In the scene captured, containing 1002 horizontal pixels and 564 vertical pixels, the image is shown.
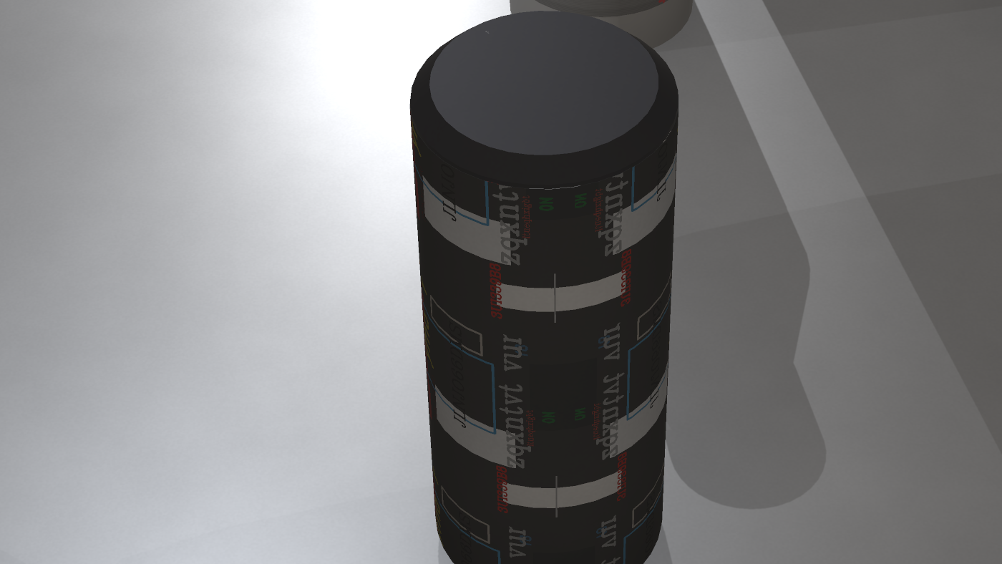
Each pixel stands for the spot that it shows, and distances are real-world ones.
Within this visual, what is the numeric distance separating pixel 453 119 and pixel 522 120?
0.013m

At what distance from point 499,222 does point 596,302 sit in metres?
0.029

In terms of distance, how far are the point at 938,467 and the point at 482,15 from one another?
21.2 centimetres

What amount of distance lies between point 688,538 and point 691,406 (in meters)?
0.042

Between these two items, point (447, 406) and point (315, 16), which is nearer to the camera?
point (447, 406)

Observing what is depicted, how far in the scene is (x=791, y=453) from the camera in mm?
568

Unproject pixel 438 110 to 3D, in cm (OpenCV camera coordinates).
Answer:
(-1.2, -3.3, 45.5)

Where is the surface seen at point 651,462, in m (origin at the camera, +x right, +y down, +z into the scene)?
(0.033, 0.040, 0.517)

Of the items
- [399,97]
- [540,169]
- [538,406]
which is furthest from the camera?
[399,97]

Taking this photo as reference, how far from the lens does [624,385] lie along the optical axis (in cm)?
49.0

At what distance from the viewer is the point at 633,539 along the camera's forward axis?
0.528 m

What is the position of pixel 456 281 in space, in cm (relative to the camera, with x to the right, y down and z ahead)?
(-0.9, 0.0, 47.2)

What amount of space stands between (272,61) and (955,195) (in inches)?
7.85

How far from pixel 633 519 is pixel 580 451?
0.109 feet

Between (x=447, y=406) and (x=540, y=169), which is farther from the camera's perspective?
(x=447, y=406)

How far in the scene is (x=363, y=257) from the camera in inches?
24.47

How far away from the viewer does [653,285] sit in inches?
18.81

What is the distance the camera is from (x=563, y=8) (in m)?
0.671

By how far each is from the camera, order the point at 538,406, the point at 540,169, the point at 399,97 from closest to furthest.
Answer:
1. the point at 540,169
2. the point at 538,406
3. the point at 399,97

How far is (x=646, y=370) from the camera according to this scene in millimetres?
493

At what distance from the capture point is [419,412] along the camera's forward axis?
1.904ft

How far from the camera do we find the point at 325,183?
0.643m
